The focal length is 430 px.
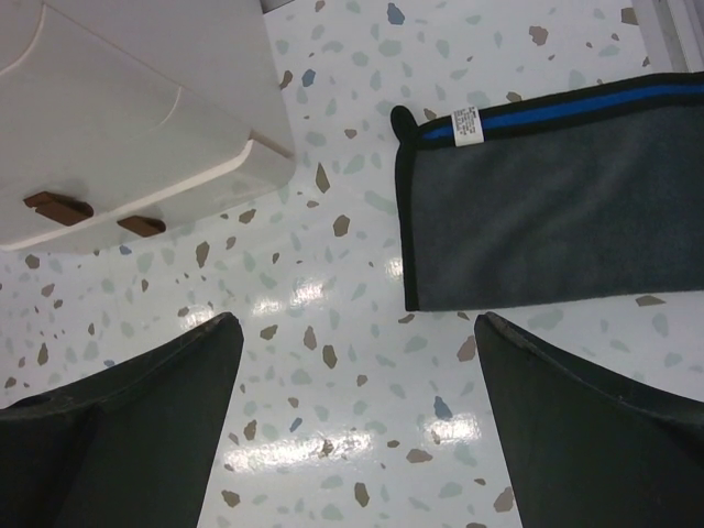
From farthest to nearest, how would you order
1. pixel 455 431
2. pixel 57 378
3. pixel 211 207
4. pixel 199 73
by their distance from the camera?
pixel 57 378
pixel 211 207
pixel 455 431
pixel 199 73

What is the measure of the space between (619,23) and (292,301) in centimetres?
33.3

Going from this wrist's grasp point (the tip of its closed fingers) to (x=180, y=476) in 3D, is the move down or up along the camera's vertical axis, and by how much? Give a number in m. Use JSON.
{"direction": "down", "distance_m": 0.031}

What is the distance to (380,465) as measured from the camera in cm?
36.1

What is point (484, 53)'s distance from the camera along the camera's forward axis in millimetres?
339

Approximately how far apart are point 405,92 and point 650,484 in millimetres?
344

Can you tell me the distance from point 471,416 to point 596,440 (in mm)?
284

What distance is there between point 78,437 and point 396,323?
0.302m

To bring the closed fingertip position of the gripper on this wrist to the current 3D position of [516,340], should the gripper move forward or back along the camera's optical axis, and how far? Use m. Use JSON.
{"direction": "back", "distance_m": 0.034}

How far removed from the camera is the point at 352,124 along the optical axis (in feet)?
1.210

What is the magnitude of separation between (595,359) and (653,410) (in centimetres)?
28.4

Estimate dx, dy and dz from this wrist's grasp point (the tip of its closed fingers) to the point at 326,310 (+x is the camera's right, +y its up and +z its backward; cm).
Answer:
(-2.8, -1.7, -22.6)

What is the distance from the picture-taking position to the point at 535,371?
3.95 inches

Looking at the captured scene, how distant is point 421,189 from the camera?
34.4cm

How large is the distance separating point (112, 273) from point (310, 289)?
219 millimetres

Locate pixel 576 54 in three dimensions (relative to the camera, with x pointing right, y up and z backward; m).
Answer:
(0.162, 0.162, -0.321)

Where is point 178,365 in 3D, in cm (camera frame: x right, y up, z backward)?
(-4.2, -2.2, -10.0)

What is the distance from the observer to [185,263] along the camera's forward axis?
16.33 inches

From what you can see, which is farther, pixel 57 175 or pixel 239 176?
pixel 239 176

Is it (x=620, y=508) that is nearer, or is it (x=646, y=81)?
(x=620, y=508)

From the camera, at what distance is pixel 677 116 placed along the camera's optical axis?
0.298m

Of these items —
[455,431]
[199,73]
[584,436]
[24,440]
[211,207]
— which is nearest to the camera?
[24,440]

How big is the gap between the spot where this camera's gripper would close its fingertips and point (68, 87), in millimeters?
168

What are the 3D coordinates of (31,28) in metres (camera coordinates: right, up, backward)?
(-0.125, 0.092, -0.162)

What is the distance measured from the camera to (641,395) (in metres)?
0.078

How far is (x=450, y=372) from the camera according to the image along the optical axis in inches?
13.62
